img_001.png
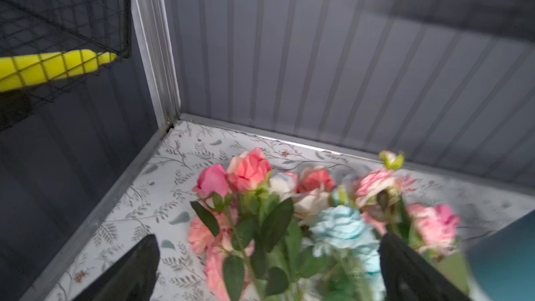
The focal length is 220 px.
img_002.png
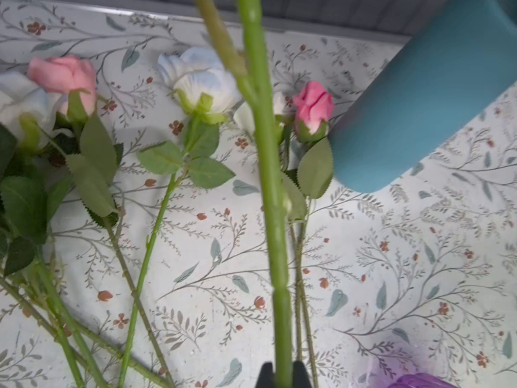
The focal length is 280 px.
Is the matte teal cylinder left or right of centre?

Right

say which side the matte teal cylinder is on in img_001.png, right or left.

Right

